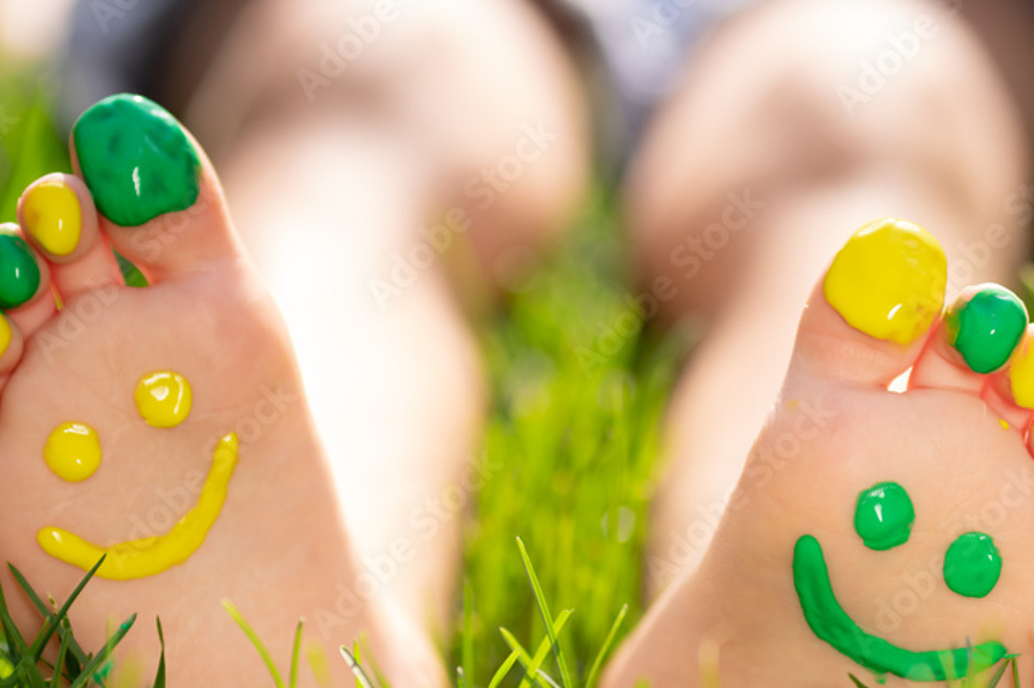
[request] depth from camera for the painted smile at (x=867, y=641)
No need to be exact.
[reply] about 47 cm
